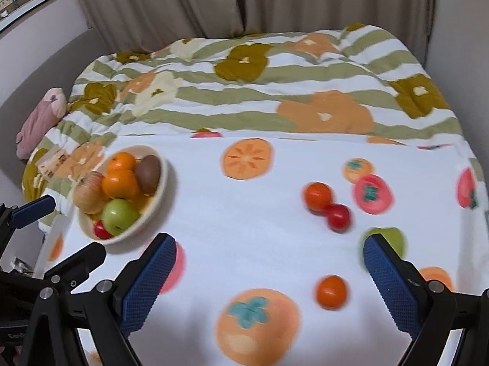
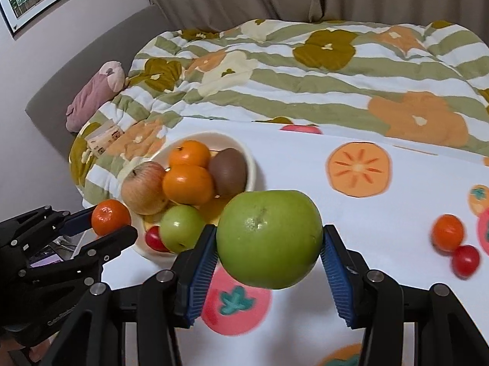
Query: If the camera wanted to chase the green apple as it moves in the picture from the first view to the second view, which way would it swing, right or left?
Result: right
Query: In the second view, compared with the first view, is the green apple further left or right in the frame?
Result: right
